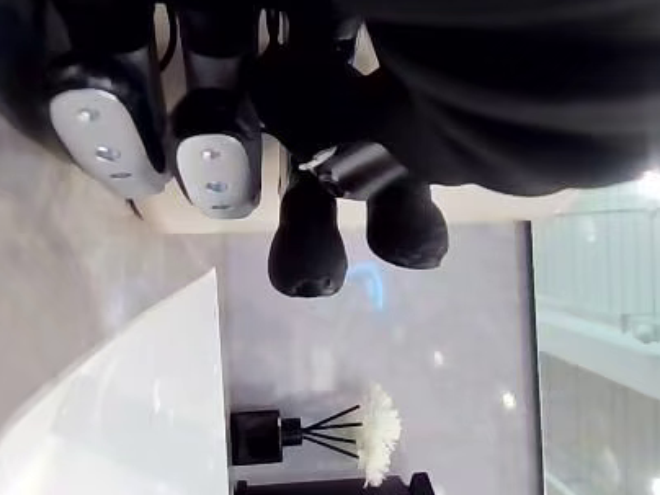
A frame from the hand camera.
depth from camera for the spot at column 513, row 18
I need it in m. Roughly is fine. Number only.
0.05
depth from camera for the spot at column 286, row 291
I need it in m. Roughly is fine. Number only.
0.11
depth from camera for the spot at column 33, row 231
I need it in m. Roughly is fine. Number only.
0.09
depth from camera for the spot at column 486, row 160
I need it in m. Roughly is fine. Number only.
0.07
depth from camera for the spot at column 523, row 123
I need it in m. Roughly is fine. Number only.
0.06
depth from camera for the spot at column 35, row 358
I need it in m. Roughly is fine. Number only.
0.10
